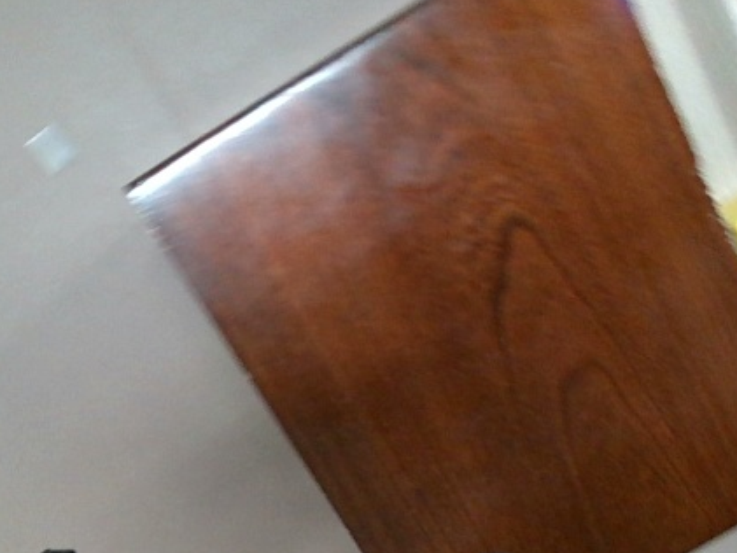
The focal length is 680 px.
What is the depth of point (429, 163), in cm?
33.6
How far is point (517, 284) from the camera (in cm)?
35.1
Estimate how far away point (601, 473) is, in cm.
37.6
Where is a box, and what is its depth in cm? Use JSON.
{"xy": [503, 340], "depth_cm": 35.8}
